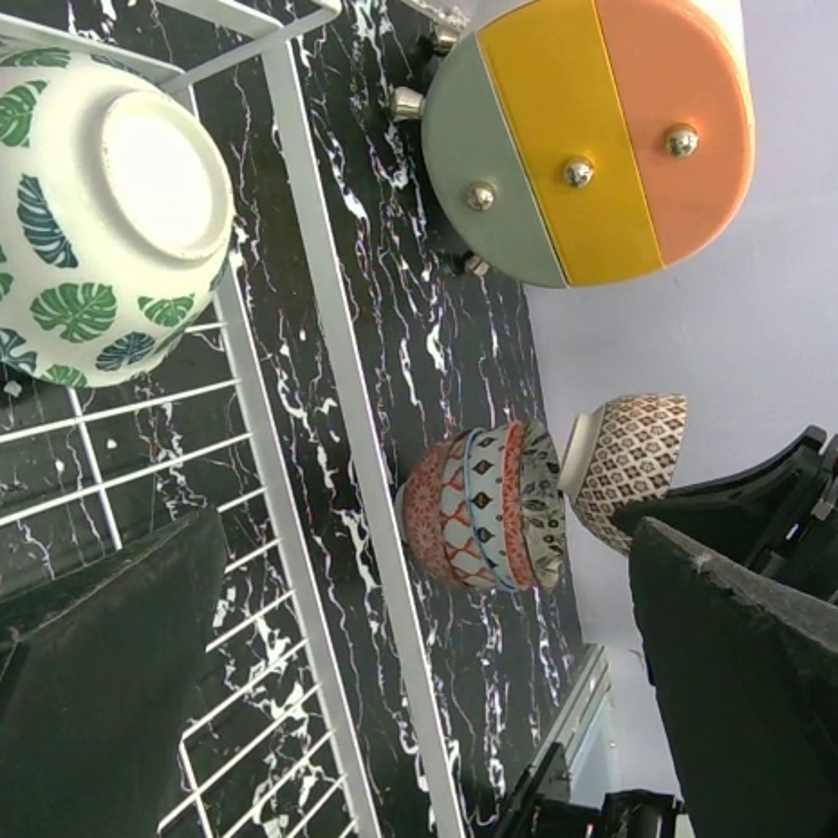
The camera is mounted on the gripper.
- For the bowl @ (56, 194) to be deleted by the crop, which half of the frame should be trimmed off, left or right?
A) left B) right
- A)
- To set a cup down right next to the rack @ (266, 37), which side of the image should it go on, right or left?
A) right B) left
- B)
